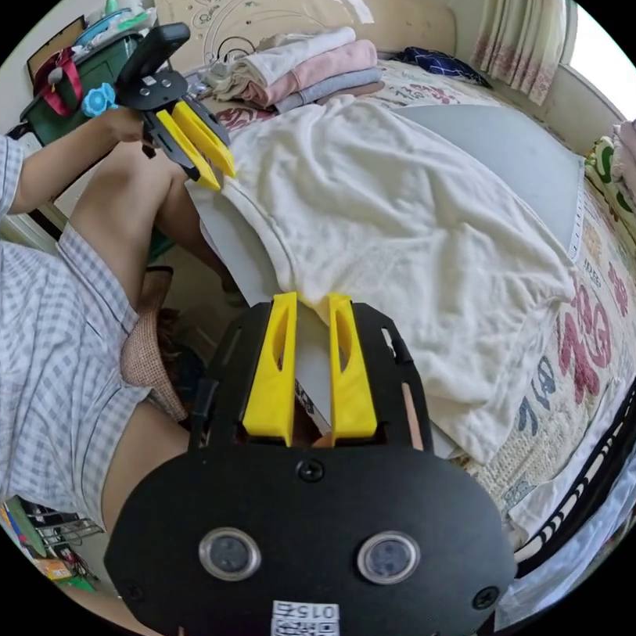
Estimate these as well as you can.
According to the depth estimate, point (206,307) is 118.1 centimeters from the camera.
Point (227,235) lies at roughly 36.0 centimeters from the camera.
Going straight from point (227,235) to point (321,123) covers 45.6 centimeters.
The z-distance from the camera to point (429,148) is 38.4 centimeters.
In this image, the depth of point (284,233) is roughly 35.7 centimeters.
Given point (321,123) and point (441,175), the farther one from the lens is point (321,123).
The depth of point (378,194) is 36.7 centimeters.
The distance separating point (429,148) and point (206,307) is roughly 125.7 centimeters.
